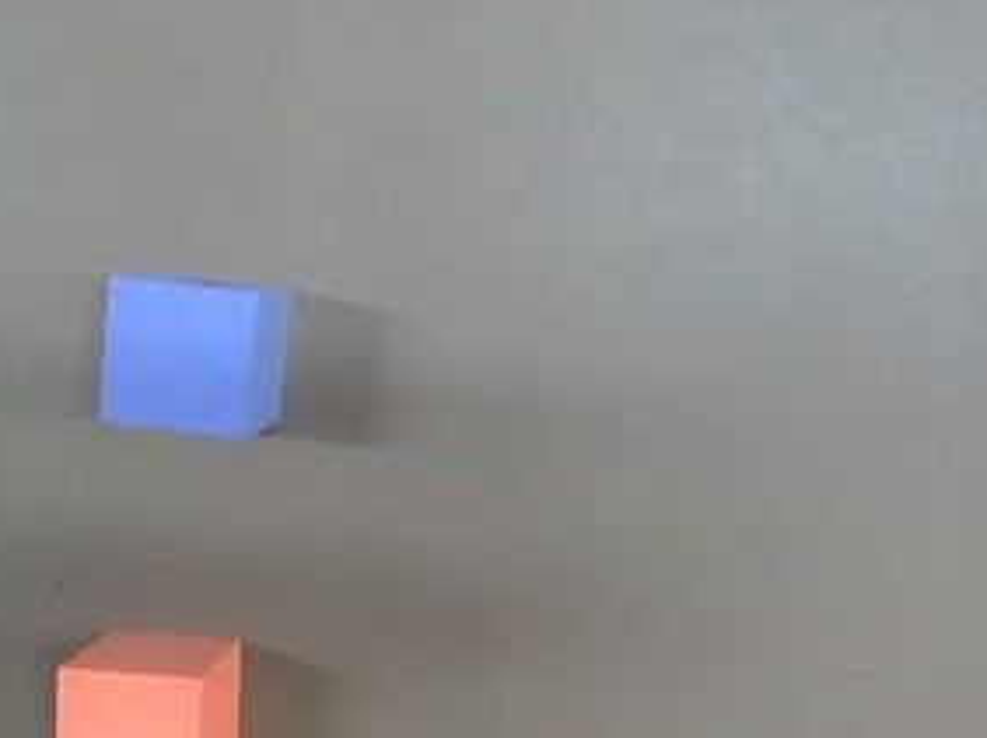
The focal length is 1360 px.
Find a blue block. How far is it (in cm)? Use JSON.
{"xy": [194, 351], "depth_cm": 54.3}
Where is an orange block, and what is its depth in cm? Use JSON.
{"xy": [148, 701], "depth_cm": 57.0}
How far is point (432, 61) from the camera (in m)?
0.58
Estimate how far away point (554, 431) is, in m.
0.60
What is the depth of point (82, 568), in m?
0.62
